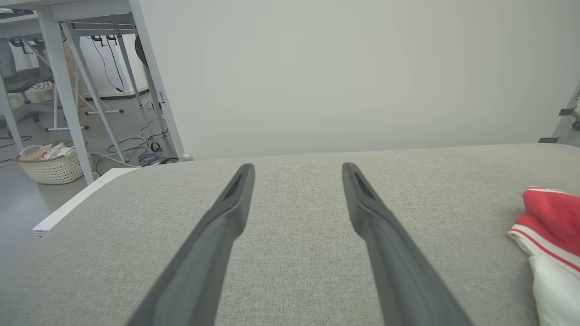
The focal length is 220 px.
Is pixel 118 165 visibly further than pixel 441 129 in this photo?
Yes

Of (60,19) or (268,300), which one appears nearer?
(268,300)

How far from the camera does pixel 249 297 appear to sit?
20.7 centimetres

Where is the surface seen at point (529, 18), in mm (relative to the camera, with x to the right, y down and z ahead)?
(571, -326, 481)

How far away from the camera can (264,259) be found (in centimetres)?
24.1

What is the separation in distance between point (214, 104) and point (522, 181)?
703 mm

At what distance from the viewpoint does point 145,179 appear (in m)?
0.413

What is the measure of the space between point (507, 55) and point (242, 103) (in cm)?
70.4

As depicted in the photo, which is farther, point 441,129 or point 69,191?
point 69,191

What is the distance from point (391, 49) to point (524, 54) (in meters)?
0.342

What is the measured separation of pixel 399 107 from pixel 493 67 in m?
0.244

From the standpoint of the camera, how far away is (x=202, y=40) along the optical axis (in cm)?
56.7

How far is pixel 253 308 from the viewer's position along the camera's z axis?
19.9 centimetres

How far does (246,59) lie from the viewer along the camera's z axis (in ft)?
1.914

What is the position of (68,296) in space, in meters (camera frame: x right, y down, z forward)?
(-0.231, 0.147, 0.215)

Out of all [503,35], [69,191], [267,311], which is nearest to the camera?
[267,311]

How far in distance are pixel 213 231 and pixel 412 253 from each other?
0.193 feet

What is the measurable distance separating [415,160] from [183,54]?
621mm

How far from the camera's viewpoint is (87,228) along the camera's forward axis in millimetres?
304

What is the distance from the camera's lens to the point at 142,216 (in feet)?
1.033

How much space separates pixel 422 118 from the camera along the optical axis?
24.67 inches

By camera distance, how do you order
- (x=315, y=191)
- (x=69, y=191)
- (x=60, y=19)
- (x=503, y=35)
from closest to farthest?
(x=315, y=191) < (x=503, y=35) < (x=60, y=19) < (x=69, y=191)

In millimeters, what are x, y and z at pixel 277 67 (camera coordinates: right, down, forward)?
(-30, -237, 587)
